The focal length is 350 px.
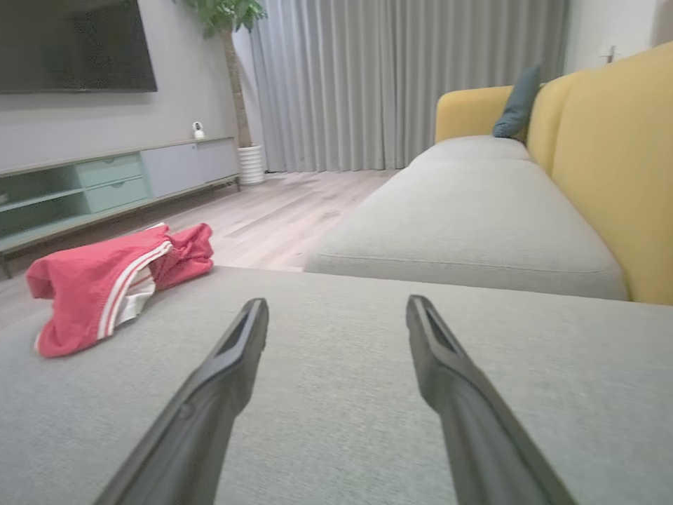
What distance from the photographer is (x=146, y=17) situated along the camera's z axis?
2.694 meters

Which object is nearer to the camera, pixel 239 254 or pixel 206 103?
pixel 239 254

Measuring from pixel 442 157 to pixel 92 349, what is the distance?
1.586 meters

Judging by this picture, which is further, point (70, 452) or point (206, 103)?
point (206, 103)

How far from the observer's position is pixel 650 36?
4.420 ft

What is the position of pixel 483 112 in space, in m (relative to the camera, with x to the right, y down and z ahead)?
(1.027, -0.976, 2.497)

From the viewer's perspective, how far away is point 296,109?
4019 millimetres

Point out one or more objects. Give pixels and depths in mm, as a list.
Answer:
- TV cabinet [79,190]: 1984 mm

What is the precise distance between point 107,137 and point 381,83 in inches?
99.20

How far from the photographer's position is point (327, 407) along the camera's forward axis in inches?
9.51

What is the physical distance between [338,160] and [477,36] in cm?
173.4

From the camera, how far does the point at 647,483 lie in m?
0.169

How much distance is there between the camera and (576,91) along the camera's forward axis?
1.177 metres

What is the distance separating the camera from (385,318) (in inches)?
13.80

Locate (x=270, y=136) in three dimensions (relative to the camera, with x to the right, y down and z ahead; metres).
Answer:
(-0.788, -1.384, 4.252)

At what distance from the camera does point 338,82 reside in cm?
375.1

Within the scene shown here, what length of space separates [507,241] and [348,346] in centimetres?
42.3

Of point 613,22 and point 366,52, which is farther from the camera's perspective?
point 366,52
